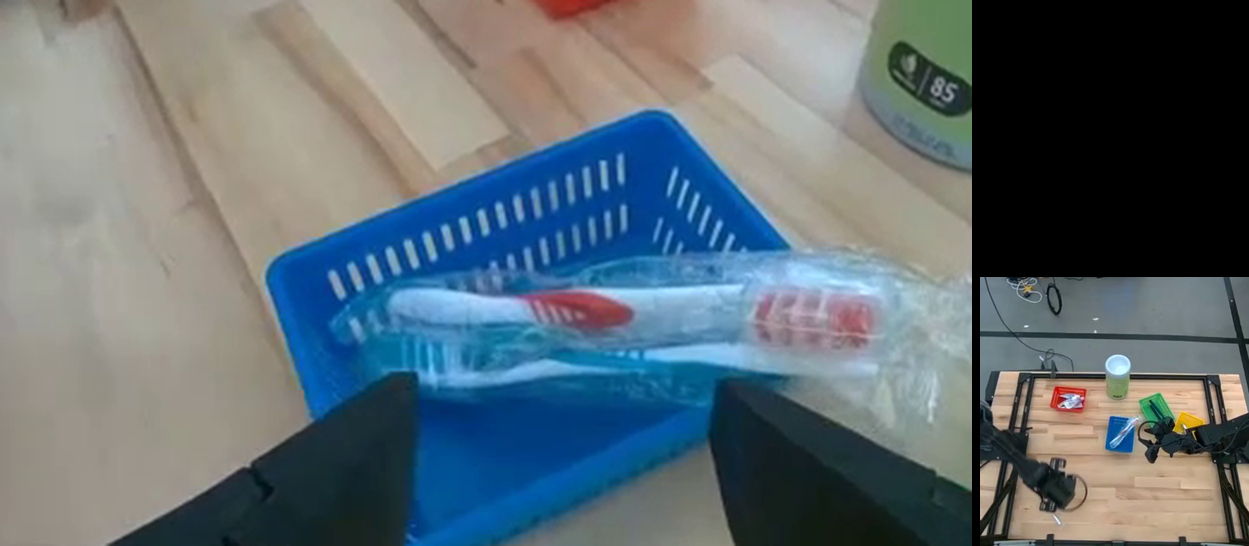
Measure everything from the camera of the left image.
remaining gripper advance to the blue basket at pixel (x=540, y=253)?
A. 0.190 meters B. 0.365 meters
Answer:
A
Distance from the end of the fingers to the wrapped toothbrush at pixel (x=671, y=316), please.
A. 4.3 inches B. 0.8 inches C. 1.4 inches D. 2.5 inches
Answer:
A
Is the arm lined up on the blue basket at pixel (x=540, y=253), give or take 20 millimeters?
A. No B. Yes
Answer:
A
